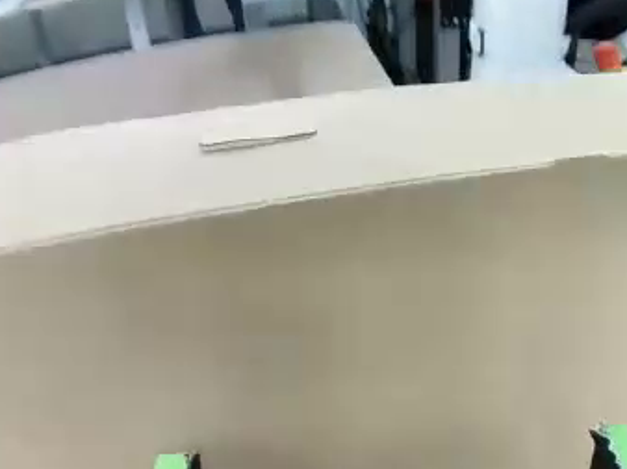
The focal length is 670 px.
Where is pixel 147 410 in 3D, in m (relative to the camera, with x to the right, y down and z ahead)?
(-0.035, 0.036, 0.135)

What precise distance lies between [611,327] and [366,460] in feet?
0.201

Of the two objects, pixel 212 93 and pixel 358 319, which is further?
pixel 212 93

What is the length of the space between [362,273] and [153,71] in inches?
30.34

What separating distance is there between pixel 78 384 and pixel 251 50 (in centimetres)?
78.3

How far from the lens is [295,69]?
80.1 centimetres

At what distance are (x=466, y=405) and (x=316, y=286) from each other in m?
0.042

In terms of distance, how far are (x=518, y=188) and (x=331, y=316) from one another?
45 mm

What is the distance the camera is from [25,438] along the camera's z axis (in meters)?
0.135

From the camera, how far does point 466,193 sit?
0.426ft

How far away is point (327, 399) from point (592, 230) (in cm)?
6.6

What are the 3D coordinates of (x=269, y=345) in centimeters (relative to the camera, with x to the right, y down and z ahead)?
(-0.9, 2.2, 13.3)

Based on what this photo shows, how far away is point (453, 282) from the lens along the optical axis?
0.133 meters

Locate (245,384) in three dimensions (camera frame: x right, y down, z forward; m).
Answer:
(-0.014, 0.030, 0.135)

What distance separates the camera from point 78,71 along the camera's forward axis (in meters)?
0.866

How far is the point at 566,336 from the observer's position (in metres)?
0.136

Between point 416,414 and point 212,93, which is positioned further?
point 212,93

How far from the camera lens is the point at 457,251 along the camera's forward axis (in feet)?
0.433

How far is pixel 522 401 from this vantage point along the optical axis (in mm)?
138

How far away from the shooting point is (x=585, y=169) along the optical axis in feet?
0.427

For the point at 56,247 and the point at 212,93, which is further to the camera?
the point at 212,93
